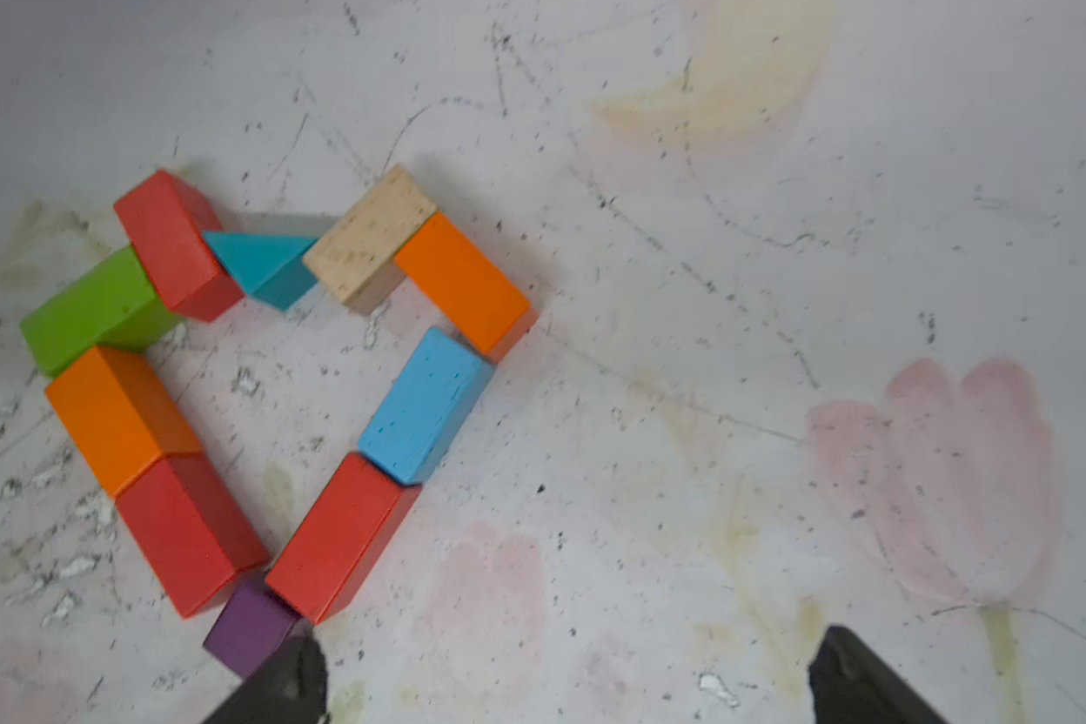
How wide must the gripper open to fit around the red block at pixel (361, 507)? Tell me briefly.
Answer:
The red block at pixel (361, 507) measures 3.4 cm across.
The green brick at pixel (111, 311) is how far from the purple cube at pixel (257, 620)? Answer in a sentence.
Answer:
The straight-line distance between the purple cube at pixel (257, 620) and the green brick at pixel (111, 311) is 14.5 cm.
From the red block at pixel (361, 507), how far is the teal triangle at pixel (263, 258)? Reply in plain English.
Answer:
Straight-line distance, the red block at pixel (361, 507) to the teal triangle at pixel (263, 258): 11.4 cm.
